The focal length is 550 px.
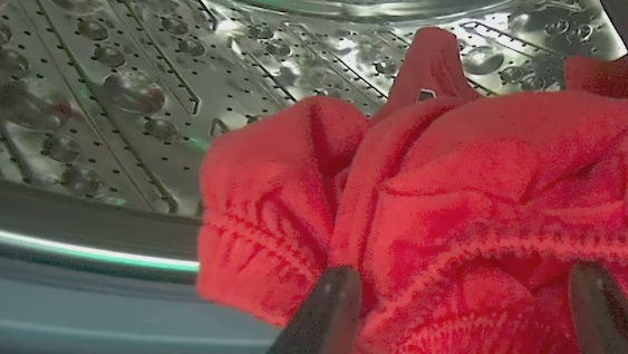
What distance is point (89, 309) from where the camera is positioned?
0.529 ft

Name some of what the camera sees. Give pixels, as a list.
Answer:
- clothes (510, 179)

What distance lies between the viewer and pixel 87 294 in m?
0.16

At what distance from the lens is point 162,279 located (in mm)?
172

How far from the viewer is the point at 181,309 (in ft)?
0.55

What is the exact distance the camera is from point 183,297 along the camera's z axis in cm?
17.0

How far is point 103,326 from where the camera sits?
0.16m

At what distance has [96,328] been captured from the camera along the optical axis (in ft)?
0.52

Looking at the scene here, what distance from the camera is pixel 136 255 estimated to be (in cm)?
17.3
